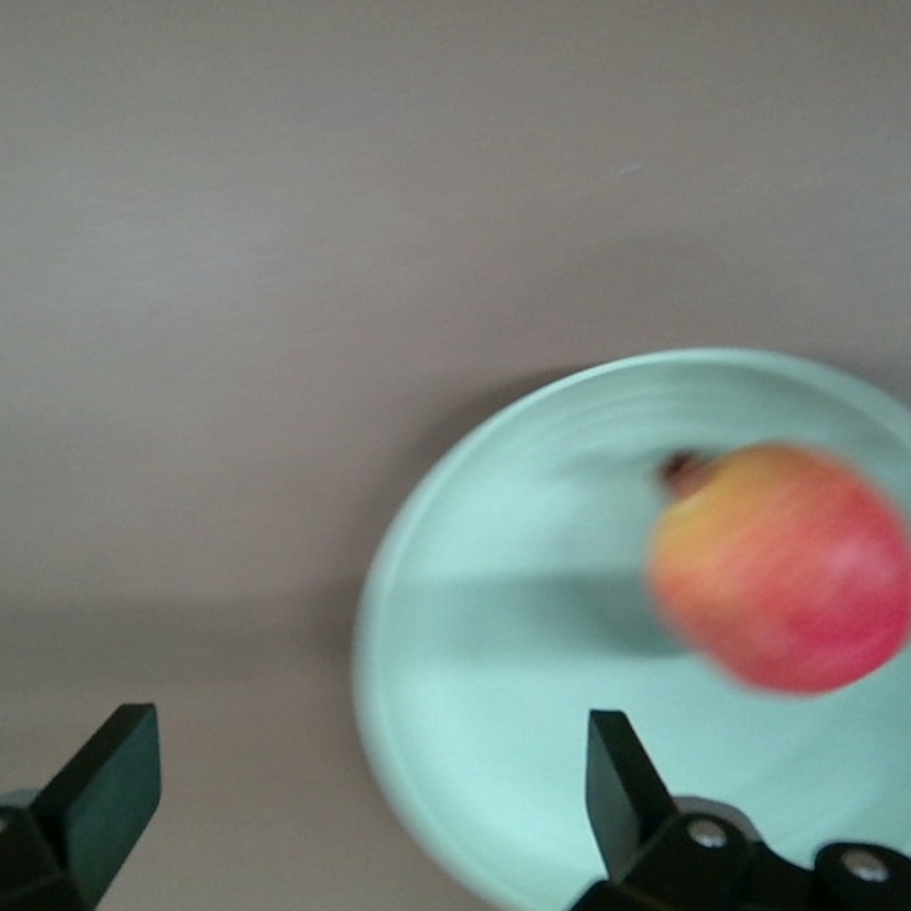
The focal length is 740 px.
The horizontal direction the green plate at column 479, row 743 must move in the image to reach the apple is right.
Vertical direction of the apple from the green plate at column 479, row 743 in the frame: up
